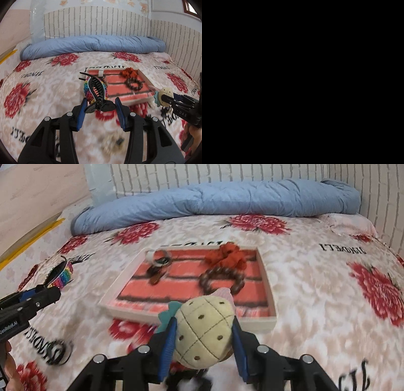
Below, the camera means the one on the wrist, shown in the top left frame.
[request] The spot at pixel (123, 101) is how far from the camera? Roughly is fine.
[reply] 26cm
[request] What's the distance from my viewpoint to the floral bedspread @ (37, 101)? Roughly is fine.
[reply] 25cm
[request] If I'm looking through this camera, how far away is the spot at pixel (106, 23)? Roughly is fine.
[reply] 94cm
